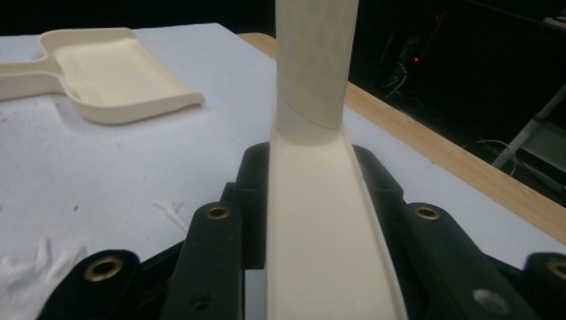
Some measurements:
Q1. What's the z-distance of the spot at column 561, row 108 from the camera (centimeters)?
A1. 112 centimeters

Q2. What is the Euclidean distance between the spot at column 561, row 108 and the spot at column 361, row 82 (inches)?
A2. 32 inches

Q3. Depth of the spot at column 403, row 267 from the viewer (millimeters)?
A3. 68 millimeters

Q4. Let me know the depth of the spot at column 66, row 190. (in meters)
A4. 0.18 meters

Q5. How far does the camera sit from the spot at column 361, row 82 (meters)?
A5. 1.54 meters

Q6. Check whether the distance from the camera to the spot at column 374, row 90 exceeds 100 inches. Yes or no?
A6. no

